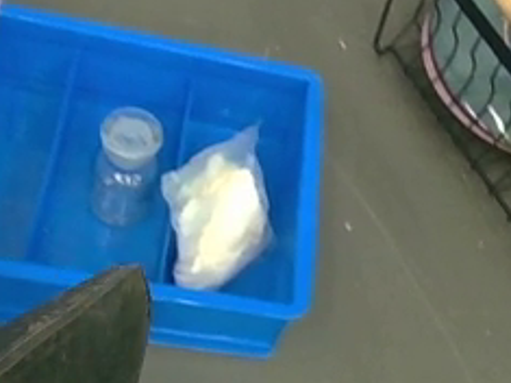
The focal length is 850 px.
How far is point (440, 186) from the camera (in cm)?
71.9
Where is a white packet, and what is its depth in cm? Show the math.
Position in the image: (214, 194)
Edges: (173, 215), (266, 203)
Apparent size = sqrt((266 - 173)**2 + (215 - 203)**2) = 94 px
Actual size ~ 6.5 cm
Distance = focal length * actual size / apparent size = 850 * 6.5 / 94 = 58.8 cm
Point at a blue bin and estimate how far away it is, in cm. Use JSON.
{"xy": [27, 240], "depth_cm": 56.6}
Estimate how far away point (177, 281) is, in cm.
56.7
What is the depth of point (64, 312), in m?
0.118
